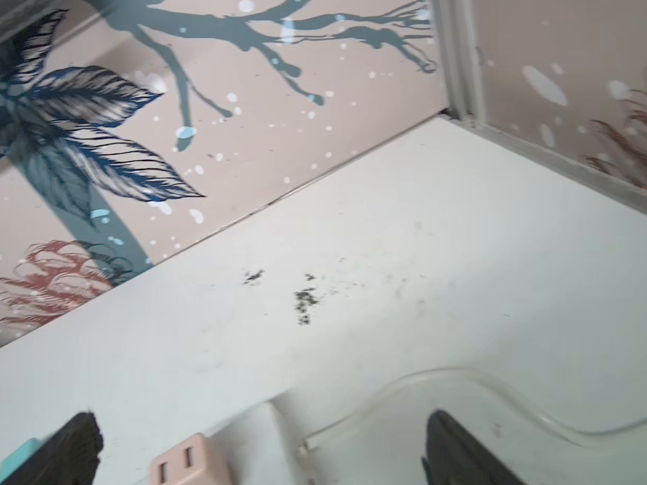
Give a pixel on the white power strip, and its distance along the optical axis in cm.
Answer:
(285, 453), 24.6 cm

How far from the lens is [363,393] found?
0.963 feet

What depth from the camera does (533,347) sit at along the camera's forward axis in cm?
28.2

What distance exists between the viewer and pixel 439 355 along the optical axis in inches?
11.75

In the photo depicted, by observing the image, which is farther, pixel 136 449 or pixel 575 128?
pixel 575 128

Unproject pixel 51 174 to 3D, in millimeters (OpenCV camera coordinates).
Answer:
(-421, -98, 478)

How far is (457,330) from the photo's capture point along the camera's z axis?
30.9cm

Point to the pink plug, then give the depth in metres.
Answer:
[190,478], 0.205 metres

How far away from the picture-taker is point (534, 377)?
0.268 m

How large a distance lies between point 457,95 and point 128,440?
611 mm

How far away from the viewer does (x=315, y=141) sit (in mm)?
575

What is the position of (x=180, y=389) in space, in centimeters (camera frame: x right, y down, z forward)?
(-14.9, 14.2, 35.2)

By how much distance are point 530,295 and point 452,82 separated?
374mm

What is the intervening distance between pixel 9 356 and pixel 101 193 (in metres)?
0.294

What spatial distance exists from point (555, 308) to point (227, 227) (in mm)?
459

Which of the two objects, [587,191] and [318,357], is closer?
[318,357]

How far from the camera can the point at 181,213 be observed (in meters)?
0.568

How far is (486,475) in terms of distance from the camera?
7.9 centimetres

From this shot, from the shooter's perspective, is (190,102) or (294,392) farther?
(190,102)
